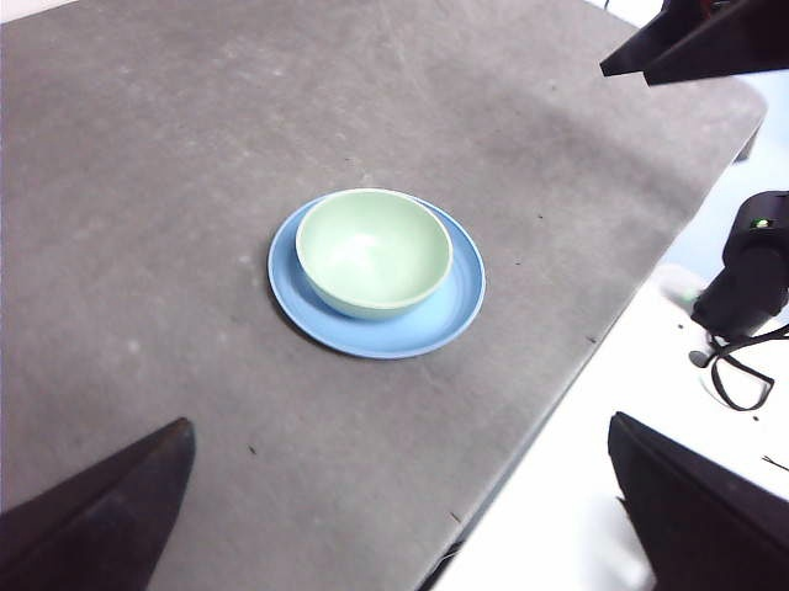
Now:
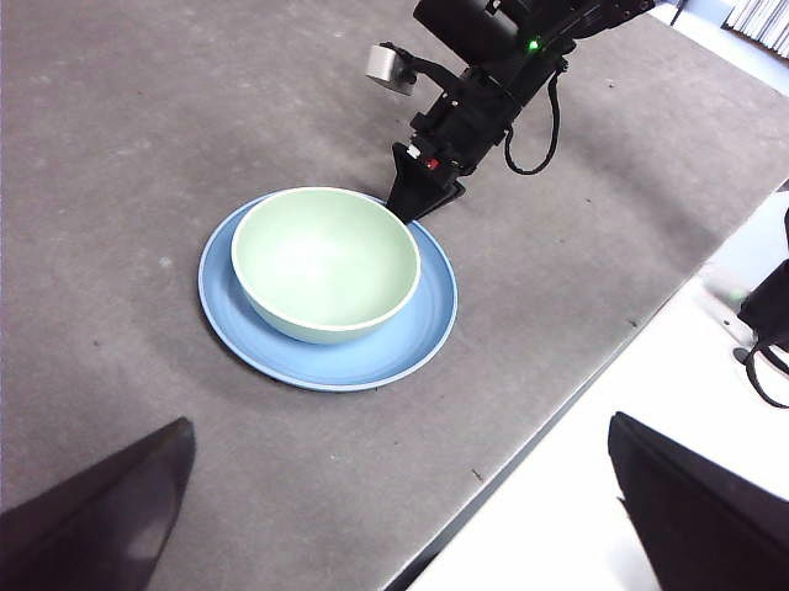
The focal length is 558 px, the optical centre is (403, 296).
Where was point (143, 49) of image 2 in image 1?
[83, 117]
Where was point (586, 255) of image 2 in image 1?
[542, 275]
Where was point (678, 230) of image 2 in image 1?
[629, 235]
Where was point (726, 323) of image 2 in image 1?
[680, 326]
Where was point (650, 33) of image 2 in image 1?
[589, 22]
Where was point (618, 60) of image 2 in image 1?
[559, 58]
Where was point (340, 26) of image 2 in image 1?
[279, 61]
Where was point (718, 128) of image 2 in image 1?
[661, 118]
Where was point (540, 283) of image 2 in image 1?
[500, 311]
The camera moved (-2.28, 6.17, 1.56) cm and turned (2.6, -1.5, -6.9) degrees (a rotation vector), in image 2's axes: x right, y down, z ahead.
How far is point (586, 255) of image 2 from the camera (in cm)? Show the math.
Match in image 1: (542, 275)
Lens distortion: small
Without the rotation = (542, 275) rotated by (-2.6, 1.5, 6.9) degrees = (558, 318)
Parallax in y = 318 - 255 = 63 px
Pixels from centre = 318 - 296 = 22 px
Depth = (focal length * move down - pixels from centre * move ahead) / parallax = (558 * 6.17 - 22 * 1.56) / 63 = (3442.86 - 34.32) / 63 = 3408.54 / 63 = 54.1 cm
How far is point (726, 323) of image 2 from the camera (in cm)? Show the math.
Match in image 1: (680, 326)
Lens distortion: small
Without the rotation = (680, 326) rotated by (-2.6, 1.5, 6.9) degrees = (693, 387)
Parallax in y = 387 - 323 = 64 px
Pixels from centre = 387 - 296 = 91 px
Depth = (focal length * move down - pixels from centre * move ahead) / parallax = (558 * 6.17 - 91 * 1.56) / 64 = (3442.86 - 141.96) / 64 = 3300.9 / 64 = 51.6 cm
